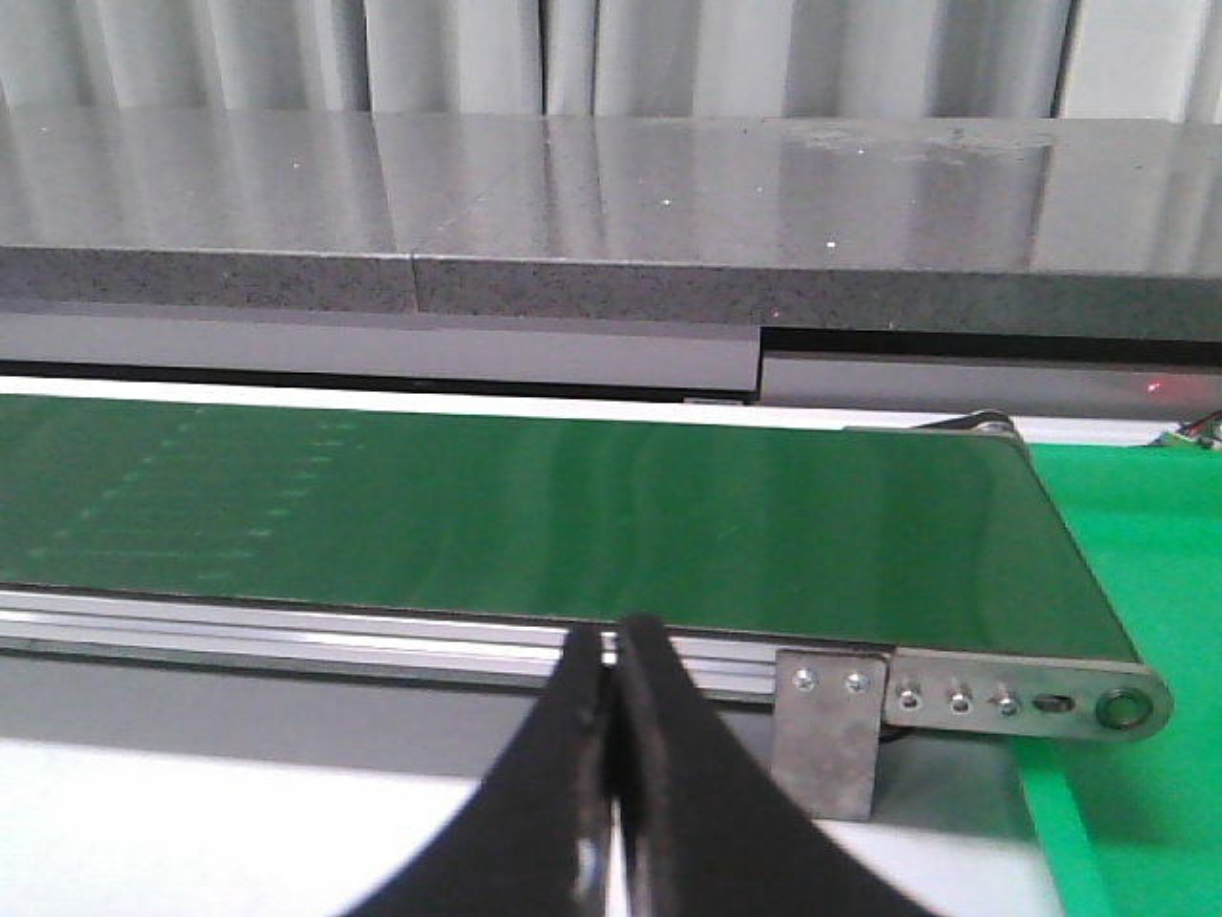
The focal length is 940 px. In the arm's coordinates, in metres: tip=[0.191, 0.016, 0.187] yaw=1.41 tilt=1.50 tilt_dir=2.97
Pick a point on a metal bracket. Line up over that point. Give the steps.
Metal bracket: at (829, 692)
Where the gripper would land: below the picture
Offset right in the picture ~ 0.069 m
Offset up in the picture ~ 0.145 m
Picture right, in the arm's axes = (cos(yaw), sin(yaw)) = (cos(1.41), sin(1.41)) = (0.160, 0.987)
Picture up, in the arm's axes = (-sin(yaw), cos(yaw)) = (-0.987, 0.160)
Move = offset right * picture right + offset up * picture up = 0.069 * (0.160, 0.987) + 0.145 * (-0.987, 0.160) = (-0.132, 0.091) m
Target = tip + move = (0.191, 0.016) + (-0.132, 0.091) = (0.059, 0.107) m
Distance to move = sqrt((-0.132)**2 + 0.091**2) = 0.160 m
Already lined up (within 0.02 m)? 0.160 >= 0.02, so no
